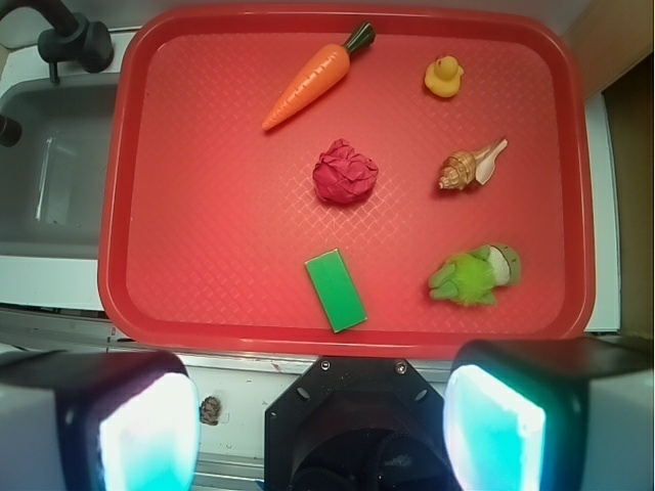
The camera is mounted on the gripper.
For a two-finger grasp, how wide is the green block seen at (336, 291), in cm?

3.1 cm

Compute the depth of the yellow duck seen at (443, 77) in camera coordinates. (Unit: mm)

302 mm

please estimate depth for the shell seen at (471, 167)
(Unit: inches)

11.1 in

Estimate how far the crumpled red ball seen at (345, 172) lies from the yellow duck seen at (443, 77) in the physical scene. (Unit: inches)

5.3 in

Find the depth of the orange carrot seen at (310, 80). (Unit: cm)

30.1 cm

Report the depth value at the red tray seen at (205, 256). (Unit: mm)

306 mm

